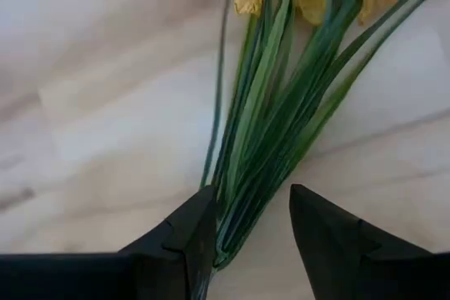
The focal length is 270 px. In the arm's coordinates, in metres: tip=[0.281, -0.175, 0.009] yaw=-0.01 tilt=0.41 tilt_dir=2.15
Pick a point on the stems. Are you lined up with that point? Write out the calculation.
Stems: pixel (249, 208)
Going straight down, the gripper lands at: (256, 193)
Error right in the picture ≈ -0.004 m
Error up in the picture ≈ -0.006 m
Picture right, in the arm's axes = (cos(yaw), sin(yaw)) = (cos(-0.01), sin(-0.01)) = (1.000, -0.010)
Picture up, in the arm's axes = (-sin(yaw), cos(yaw)) = (0.010, 1.000)
Move = error right × picture right + error up × picture up = -0.004 × (1.000, -0.010) + (-0.006) × (0.010, 1.000) = (-0.004, -0.006) m
Goal = tip + move = (0.281, -0.175) + (-0.004, -0.006) = (0.277, -0.181) m
Distance to move = √((-0.004)² + (-0.006)²) = 0.007 m
Lined up (within 0.02 m)? 0.007 < 0.02, so yes
